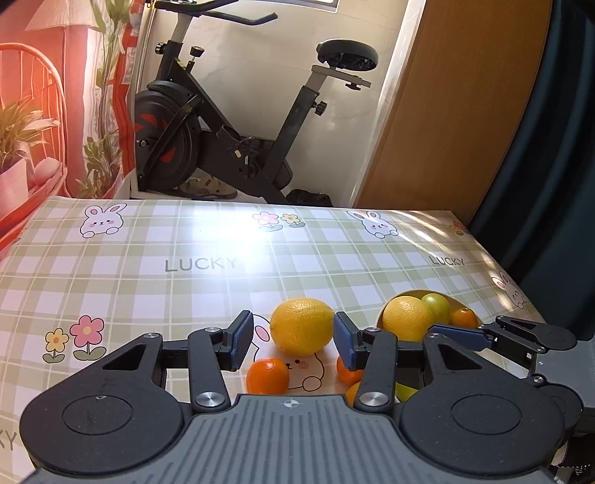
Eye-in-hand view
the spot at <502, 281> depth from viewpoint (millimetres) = 430
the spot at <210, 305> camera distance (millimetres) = 280
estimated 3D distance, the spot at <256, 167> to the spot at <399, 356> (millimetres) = 1001
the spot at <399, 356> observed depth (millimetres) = 91
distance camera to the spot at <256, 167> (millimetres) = 1011
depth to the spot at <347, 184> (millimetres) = 1338
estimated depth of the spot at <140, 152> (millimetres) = 1011
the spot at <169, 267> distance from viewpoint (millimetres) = 305
